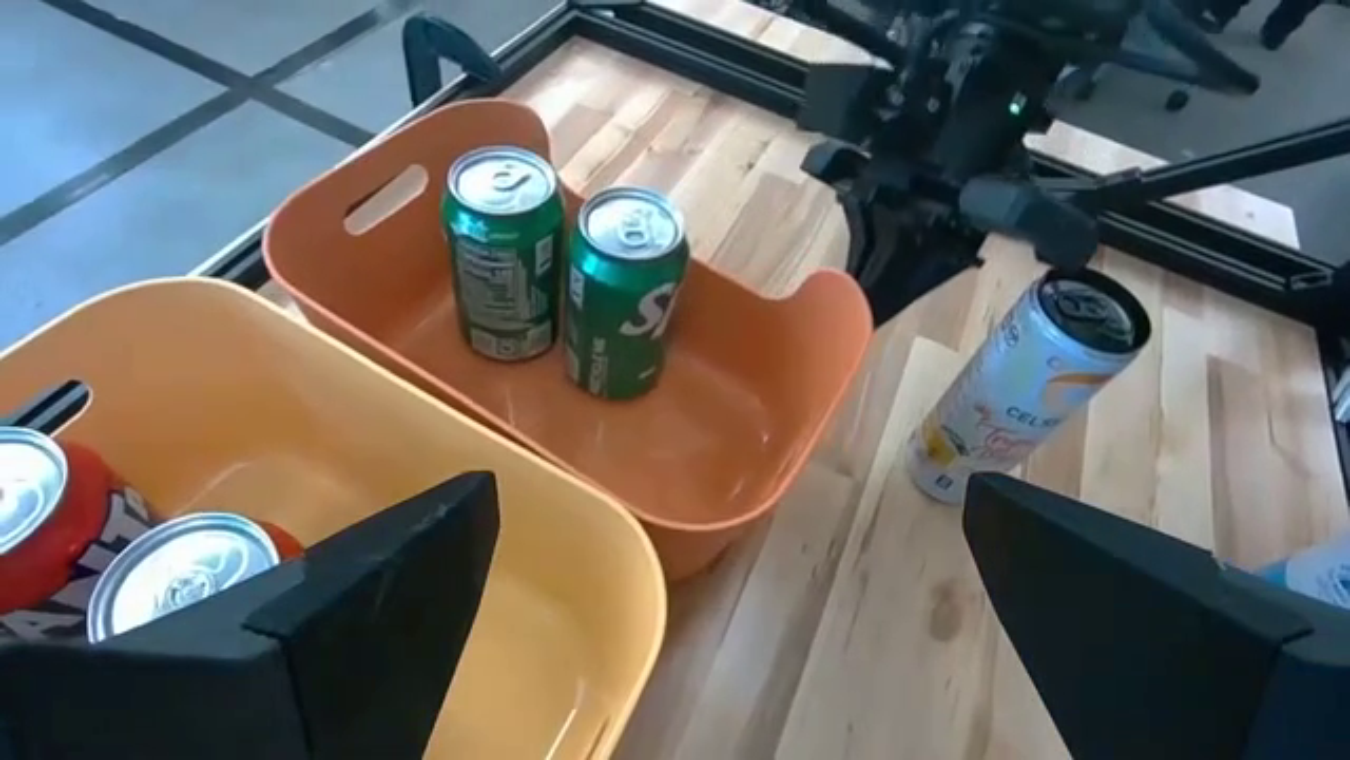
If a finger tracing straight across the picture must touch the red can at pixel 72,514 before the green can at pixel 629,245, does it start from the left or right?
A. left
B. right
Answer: A
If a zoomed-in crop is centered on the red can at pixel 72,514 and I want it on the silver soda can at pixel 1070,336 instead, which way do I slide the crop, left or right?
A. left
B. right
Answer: B
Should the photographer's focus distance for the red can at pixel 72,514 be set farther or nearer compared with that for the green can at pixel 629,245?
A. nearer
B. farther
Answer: A
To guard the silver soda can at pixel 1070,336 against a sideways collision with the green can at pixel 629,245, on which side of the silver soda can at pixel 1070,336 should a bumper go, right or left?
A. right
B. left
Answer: B
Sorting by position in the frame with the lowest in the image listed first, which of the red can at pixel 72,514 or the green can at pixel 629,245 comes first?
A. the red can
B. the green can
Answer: A
